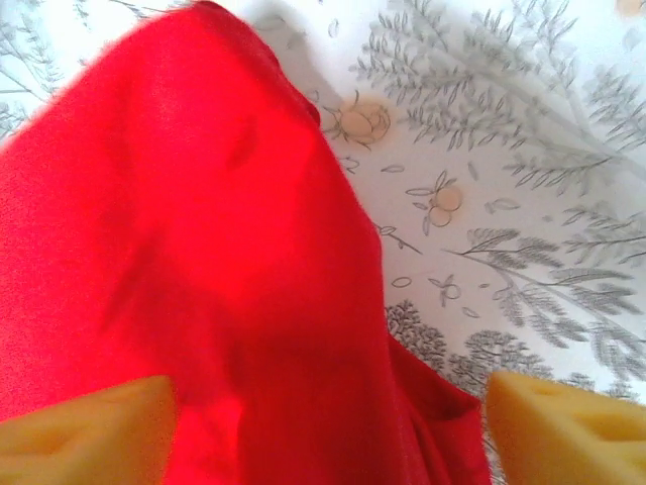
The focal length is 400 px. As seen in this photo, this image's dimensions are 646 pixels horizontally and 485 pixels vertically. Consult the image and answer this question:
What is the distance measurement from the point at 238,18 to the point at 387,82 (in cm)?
6.5

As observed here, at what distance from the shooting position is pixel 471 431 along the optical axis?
0.141 meters

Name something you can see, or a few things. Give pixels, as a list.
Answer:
- red t-shirt (203, 254)

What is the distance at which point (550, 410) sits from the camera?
2.78 inches

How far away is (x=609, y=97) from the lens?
0.479 feet

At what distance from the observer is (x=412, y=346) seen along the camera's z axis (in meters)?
0.158

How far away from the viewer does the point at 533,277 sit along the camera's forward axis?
0.152 meters

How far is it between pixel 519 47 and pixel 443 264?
0.087 meters

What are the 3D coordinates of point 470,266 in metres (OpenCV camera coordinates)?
(0.057, 0.009, 0.154)

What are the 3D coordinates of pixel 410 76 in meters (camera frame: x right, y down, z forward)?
(0.033, -0.065, 0.153)

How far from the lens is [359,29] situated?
0.154 meters

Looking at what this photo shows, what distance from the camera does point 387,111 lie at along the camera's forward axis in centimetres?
15.5

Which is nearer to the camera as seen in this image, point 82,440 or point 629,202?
point 82,440

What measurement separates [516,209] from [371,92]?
0.072 metres

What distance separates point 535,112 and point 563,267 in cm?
6.0

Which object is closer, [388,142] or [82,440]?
[82,440]

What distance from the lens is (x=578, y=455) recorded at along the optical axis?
62 millimetres

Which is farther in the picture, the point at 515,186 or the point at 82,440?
the point at 515,186
